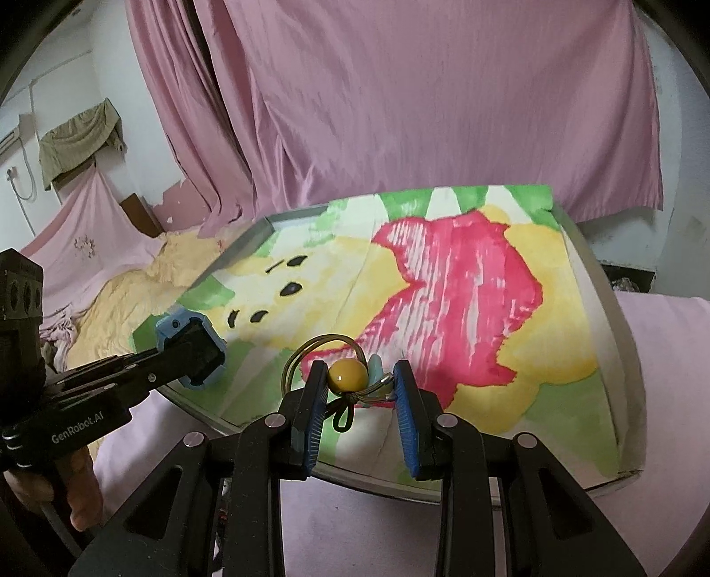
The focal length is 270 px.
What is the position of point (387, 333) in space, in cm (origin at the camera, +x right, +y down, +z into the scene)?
(2.0, 2.2, 17.9)

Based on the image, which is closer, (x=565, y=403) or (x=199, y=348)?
(x=565, y=403)

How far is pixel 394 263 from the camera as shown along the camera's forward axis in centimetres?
23.5

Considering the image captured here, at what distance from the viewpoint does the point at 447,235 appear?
23.3 centimetres

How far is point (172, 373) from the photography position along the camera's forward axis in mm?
128

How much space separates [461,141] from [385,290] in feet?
2.350

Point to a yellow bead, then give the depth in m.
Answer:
(349, 377), 0.111 m

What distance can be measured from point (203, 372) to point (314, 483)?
98 millimetres

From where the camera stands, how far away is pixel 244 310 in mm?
246

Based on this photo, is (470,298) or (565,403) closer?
(565,403)

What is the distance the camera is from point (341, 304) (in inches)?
8.43

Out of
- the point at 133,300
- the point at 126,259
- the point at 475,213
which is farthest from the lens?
the point at 126,259

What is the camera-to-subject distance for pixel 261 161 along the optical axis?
878mm

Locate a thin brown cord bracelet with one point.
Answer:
(317,341)

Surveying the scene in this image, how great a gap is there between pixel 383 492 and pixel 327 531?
38 mm

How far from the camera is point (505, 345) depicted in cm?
14.7

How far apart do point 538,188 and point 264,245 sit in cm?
31.6

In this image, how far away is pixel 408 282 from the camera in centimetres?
21.4

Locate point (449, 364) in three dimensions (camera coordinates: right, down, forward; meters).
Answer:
(0.053, 0.038, 0.149)
